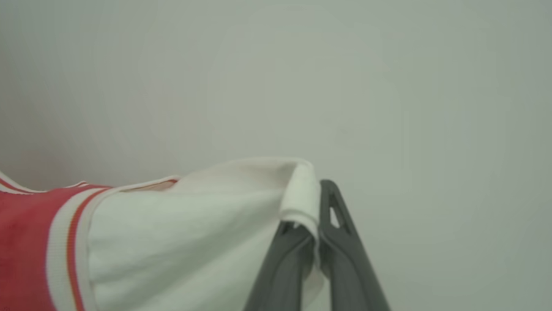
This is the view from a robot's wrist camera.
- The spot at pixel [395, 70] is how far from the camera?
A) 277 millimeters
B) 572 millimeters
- A) 277 millimeters
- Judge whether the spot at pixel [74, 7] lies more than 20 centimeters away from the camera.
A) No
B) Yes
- B) Yes
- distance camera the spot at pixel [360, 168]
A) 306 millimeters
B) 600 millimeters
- A) 306 millimeters
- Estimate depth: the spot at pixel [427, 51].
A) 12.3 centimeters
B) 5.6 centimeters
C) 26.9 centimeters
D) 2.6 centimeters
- C) 26.9 centimeters
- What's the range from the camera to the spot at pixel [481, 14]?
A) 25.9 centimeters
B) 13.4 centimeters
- A) 25.9 centimeters
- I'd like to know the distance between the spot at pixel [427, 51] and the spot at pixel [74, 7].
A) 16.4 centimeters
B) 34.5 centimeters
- B) 34.5 centimeters
